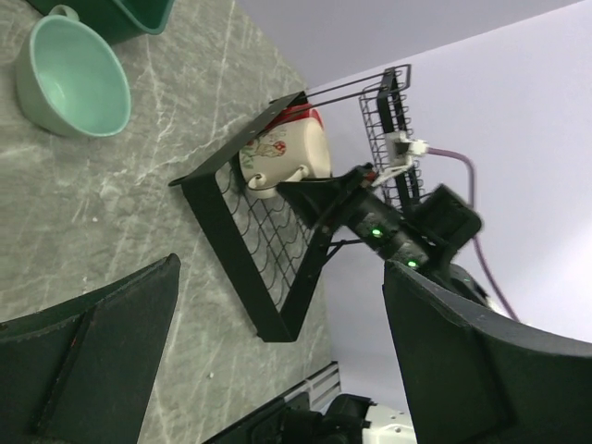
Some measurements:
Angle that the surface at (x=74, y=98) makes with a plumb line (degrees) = 29 degrees
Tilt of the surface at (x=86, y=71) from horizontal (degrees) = 70 degrees
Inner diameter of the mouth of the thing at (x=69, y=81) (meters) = 0.08 m
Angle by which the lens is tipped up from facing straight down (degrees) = 65 degrees
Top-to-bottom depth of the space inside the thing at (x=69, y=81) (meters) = 0.06 m
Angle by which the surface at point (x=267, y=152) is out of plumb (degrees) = 1 degree
